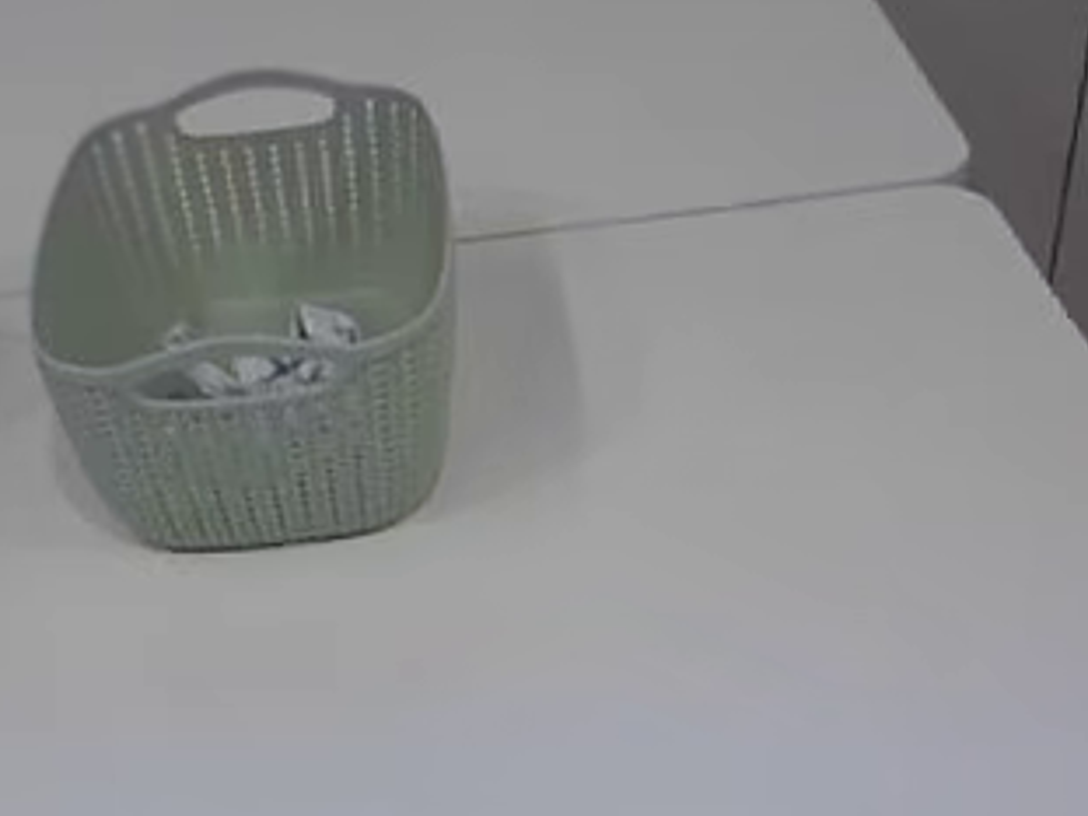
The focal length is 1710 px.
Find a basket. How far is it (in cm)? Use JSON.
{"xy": [250, 306], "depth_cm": 76.9}
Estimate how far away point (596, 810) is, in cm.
53.0
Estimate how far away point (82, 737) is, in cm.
58.0
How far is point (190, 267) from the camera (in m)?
0.764
